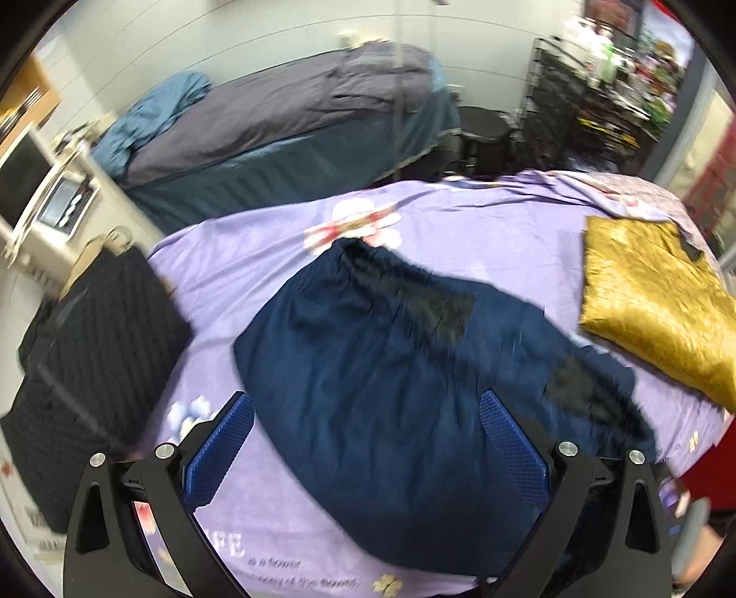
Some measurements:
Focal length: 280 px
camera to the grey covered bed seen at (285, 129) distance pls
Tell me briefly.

About 73.3 centimetres.

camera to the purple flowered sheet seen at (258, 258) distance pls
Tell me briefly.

About 46.8 centimetres.

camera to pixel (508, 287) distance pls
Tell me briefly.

About 39.7 centimetres.

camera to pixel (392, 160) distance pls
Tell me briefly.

About 86.8 centimetres.

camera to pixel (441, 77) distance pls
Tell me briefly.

About 67.4 centimetres.

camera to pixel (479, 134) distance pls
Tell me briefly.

About 90.2 centimetres.

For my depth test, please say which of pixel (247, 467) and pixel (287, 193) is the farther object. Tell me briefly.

Probably pixel (287, 193).

